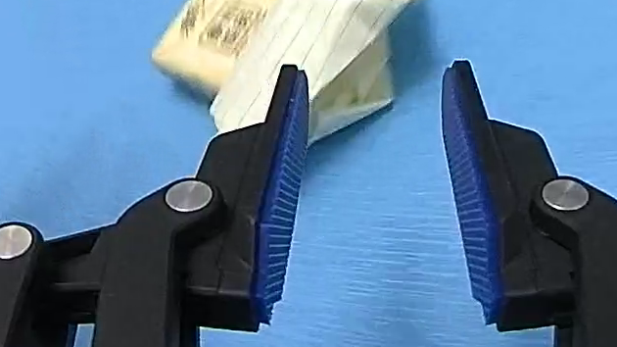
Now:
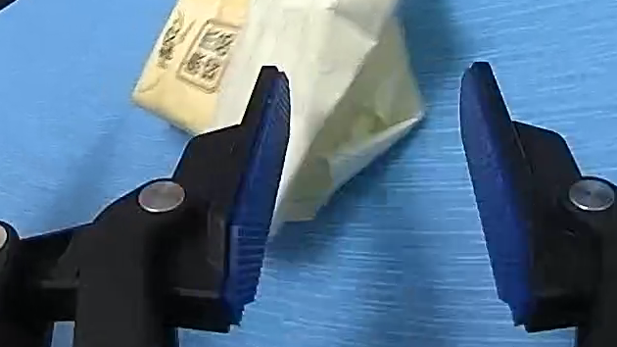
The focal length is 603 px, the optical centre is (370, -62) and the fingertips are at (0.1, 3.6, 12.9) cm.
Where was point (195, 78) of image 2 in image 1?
[214, 44]
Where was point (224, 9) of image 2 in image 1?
out of view
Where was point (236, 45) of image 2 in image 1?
[257, 21]
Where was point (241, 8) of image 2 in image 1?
out of view
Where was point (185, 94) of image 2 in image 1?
[204, 56]
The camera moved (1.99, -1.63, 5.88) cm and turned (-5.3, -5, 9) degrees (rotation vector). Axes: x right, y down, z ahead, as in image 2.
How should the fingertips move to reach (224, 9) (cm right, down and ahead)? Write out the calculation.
Match in image 1: out of view, so can't triangulate
Depth by eye ≈ 19.3 cm
Right of the camera = (x - centre x) × depth / focal length = (224 - 370) × 19.3 / 603 = -4.7 cm
Down from the camera = (y - centre y) × depth / focal length = (9 - (-62)) × 19.3 / 603 = 2.3 cm
From the fingertips = (right, down, depth) - fingertips = (-4.7, 2.3, 19.3) - (0.1, 3.6, 12.9) = (-4.8, -1.3, 6.4) cm
Between the fingers? no
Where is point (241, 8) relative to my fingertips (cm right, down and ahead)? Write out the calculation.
Match in image 1: out of view, so can't triangulate
Depth by eye ≈ 18.9 cm
Right of the camera = (x - centre x) × depth / focal length = (241 - 370) × 18.9 / 603 = -4.0 cm
Down from the camera = (y - centre y) × depth / focal length = (8 - (-62)) × 18.9 / 603 = 2.2 cm
From the fingertips = (right, down, depth) - fingertips = (-4.0, 2.2, 18.9) - (0.1, 3.6, 12.9) = (-4.1, -1.4, 6.0) cm
Between the fingers? no
